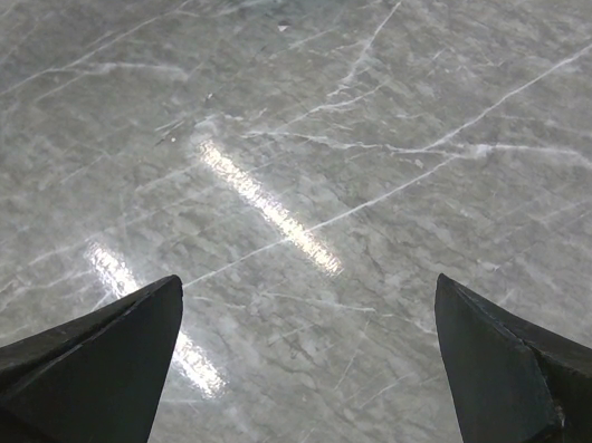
How far away does point <340, 412> sit from the point where this was shot?
Options: 0.149m | 0.327m | 0.719m | 0.068m
Answer:
0.327m
Would you say point <447, 98> sits under 1m away from the camera?
Options: Yes | No
Answer:
Yes
Which of point <304, 278> and point <216, 45> is the camera farther from?
Options: point <216, 45> | point <304, 278>
Answer:
point <216, 45>
Tell me the distance from the viewpoint to point <184, 131>.
Options: 0.663m | 1.025m | 0.429m | 1.585m
Answer:
0.429m
As seen in the photo, which lies farther from the camera: point <355, 319> or point <25, 343>?
Options: point <25, 343> | point <355, 319>
Answer:
point <355, 319>
distance from point <447, 98> to point <216, 45>?
Options: 0.238m | 0.124m
Answer:
0.238m
